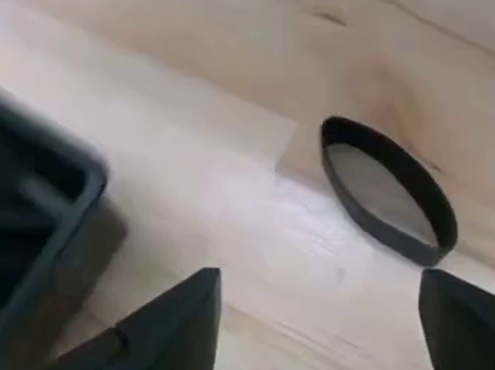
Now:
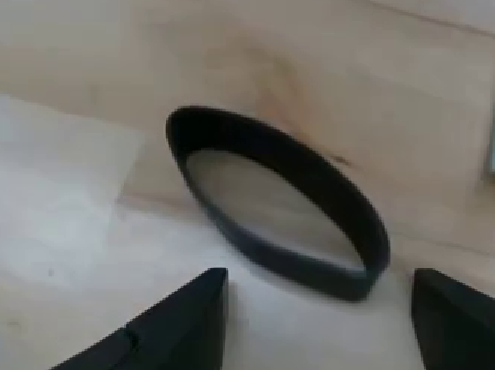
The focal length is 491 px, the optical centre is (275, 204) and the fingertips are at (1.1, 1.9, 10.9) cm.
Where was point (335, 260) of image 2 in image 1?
[417, 236]
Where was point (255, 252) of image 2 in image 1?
[362, 220]
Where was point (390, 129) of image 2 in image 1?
[478, 149]
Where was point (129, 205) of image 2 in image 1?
[282, 174]
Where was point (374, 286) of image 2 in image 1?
[442, 260]
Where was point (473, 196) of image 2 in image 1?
out of view
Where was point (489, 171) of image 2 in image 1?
out of view
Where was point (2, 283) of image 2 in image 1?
[195, 214]
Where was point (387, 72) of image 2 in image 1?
[486, 105]
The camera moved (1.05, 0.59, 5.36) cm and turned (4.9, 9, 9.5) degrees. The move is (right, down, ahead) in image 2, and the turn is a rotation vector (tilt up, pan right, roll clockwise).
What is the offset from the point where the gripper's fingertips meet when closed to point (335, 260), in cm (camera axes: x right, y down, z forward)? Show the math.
Same point in image 1: (417, 236)
Lens distortion: small
Corrected for the turn = (417, 236) rotated by (-4.9, -9, -9.5) degrees = (344, 260)
Parallax in x = 344 − 335 = 9 px, too small to triangulate
Estimated depth ≈ 11.6 cm
Right of the camera = (x − centre x) × depth ÷ focal length = (335 − 275) × 11.6 ÷ 491 = 1.4 cm
Down from the camera = (y − centre y) × depth ÷ focal length = (260 − 204) × 11.6 ÷ 491 = 1.3 cm
From the fingertips = (right, down, depth) − fingertips = (1.4, 1.3, 11.6) − (1.1, 1.9, 10.9) = (0.3, -0.6, 0.7) cm
Would the fingertips close on that exact spot? maybe
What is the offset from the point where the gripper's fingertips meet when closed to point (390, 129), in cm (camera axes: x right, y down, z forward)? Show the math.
Same point in image 1: (478, 149)
Lens distortion: small
Corrected for the turn = (478, 149) rotated by (-4.9, -9, -9.5) degrees = (384, 168)
Parallax in y = 168 − 129 = 39 px
Pixels from centre = 168 − 204 = -36 px
Depth = (focal length × move down − pixels from centre × move ahead) ÷ parallax = (491 × 0.59 − (-36) × 5.36) ÷ 39 = (289.69 − (-192.96)) ÷ 39 = 482.65 ÷ 39 = 12.4 cm
Right of the camera = (x − centre x) × depth ÷ focal length = (390 − 275) × 12.4 ÷ 491 = 2.9 cm
Down from the camera = (y − centre y) × depth ÷ focal length = (129 − 204) × 12.4 ÷ 491 = -1.9 cm
From the fingertips = (right, down, depth) − fingertips = (2.9, -1.9, 12.4) − (1.1, 1.9, 10.9) = (1.8, -3.8, 1.5) cm
Would the fingertips close on that exact spot? no
